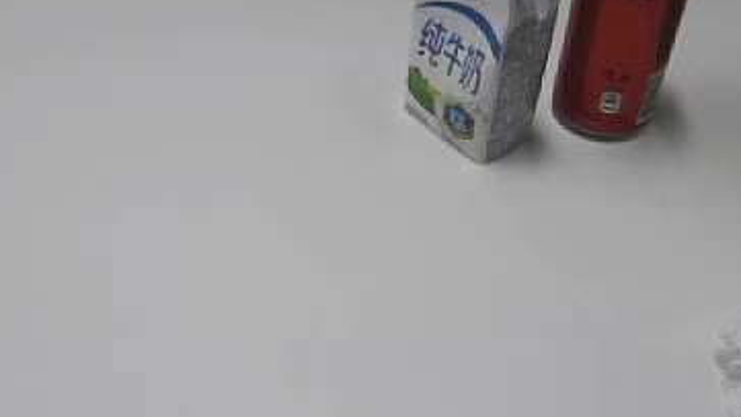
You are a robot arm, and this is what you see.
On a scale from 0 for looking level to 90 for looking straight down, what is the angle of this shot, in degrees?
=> about 42°
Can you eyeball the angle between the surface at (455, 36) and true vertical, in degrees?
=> about 1°
